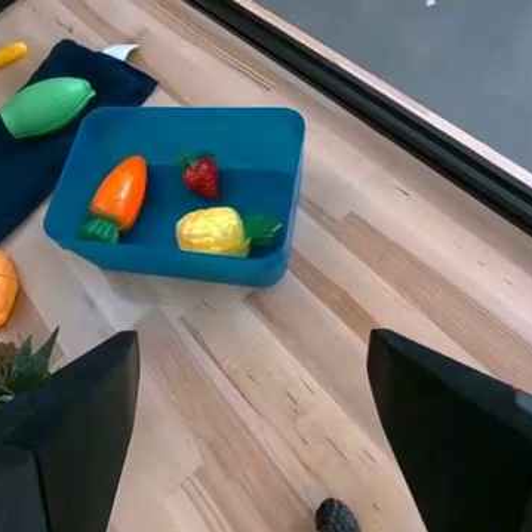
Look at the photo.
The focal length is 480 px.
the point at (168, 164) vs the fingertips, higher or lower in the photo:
higher
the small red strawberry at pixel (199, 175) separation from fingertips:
30.4 cm
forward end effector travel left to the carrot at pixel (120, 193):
30.0 cm
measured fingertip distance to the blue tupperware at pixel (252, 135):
30.5 cm
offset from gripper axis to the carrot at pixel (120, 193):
left: 8.8 cm, then down: 2.7 cm
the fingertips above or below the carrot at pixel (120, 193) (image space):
below
